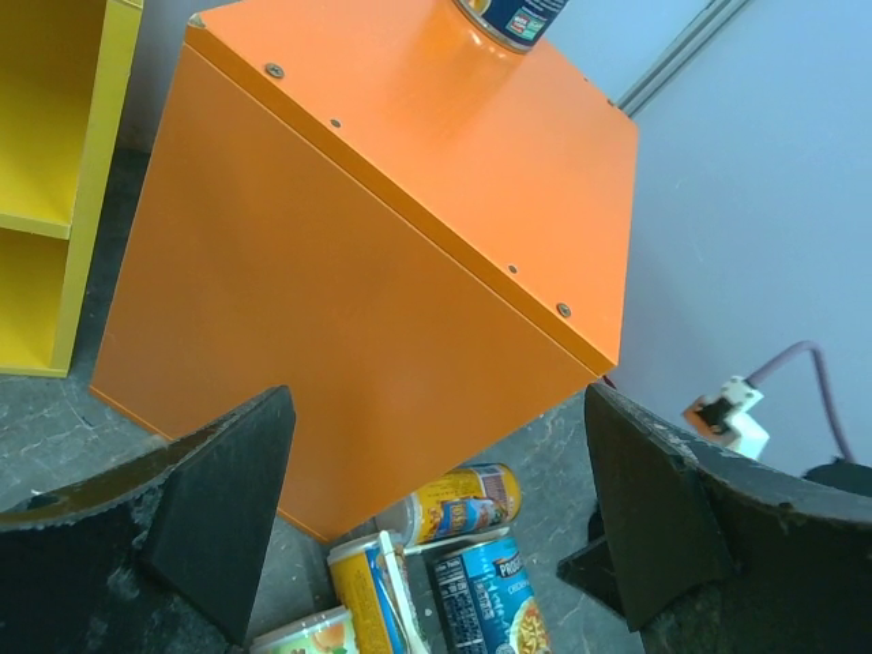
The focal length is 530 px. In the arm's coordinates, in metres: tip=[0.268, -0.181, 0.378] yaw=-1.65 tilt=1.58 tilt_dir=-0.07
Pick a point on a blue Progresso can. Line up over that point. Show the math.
Blue Progresso can: at (485, 592)
Going straight down, the gripper lands at: (396, 427)
Error right in the image ≈ 0.243 m
Error up in the image ≈ 0.040 m (as if seen from straight overhead; perspective puts the point's pixel below the landing spot)
Image right, in the arm's axes = (cos(yaw), sin(yaw)) = (cos(-1.65), sin(-1.65)) = (-0.079, -0.997)
Image up, in the arm's axes = (-sin(yaw), cos(yaw)) = (0.997, -0.079)
Move = error right × image right + error up × image up = 0.243 × (-0.079, -0.997) + 0.040 × (0.997, -0.079) = (0.021, -0.245) m
Goal = tip + move = (0.268, -0.181) + (0.021, -0.245) = (0.289, -0.426) m
Length of the move = √(0.021² + (-0.245)²) = 0.246 m
Lined up already (within 0.02 m)? 0.246 ≥ 0.02, so no
